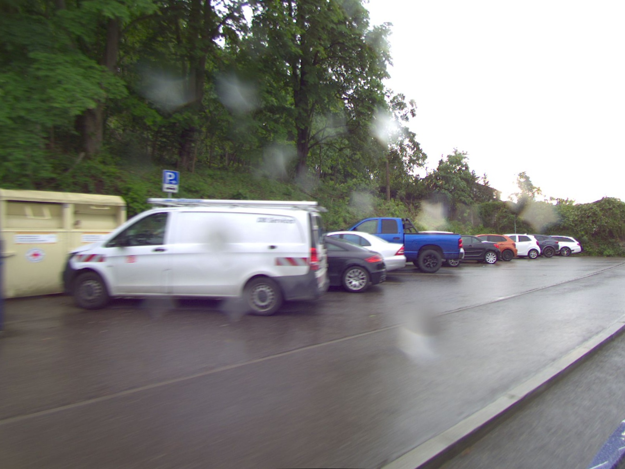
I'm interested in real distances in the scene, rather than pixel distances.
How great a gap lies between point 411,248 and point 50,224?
10.7 m

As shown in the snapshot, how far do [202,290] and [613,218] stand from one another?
109ft

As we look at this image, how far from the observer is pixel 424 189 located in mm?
39570

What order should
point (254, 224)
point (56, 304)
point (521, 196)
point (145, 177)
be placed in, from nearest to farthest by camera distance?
point (254, 224)
point (56, 304)
point (145, 177)
point (521, 196)

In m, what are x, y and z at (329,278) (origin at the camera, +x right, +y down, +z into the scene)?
(0.37, 0.91, 8.28)

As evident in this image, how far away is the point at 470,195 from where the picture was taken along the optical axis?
39.8m

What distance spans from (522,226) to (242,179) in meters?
24.3

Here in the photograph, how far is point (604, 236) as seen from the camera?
2952 cm

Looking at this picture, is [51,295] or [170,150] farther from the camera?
[170,150]

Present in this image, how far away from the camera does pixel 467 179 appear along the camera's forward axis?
4021 centimetres

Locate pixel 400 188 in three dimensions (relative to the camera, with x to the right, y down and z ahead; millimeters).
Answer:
(9398, -4704, 41155)

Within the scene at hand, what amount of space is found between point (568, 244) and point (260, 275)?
2855cm

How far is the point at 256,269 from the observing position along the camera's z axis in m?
6.70

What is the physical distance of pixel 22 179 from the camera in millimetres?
11274

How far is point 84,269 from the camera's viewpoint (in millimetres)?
7371

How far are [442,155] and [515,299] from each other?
116 ft

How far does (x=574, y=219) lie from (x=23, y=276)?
34822 mm

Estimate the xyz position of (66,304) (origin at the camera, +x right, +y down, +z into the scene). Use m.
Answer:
(-4.72, 1.29, 7.64)

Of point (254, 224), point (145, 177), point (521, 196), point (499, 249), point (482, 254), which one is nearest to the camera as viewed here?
point (254, 224)

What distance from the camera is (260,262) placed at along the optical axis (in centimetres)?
669

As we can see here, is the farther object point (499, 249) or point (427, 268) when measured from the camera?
point (499, 249)

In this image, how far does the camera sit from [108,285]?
7072mm

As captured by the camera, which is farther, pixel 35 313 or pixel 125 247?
pixel 35 313
